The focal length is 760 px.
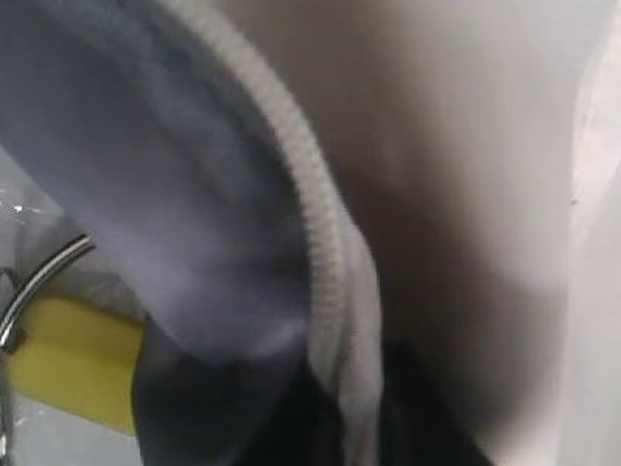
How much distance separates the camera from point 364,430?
102mm

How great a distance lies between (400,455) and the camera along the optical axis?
8.5 cm

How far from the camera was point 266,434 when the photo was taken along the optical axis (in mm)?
90

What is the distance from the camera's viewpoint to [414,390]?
0.324ft

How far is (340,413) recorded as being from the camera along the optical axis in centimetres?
9.5

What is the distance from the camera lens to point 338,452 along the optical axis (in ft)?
0.290

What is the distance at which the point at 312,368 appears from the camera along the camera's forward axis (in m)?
0.103

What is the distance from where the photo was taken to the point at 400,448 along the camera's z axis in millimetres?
86
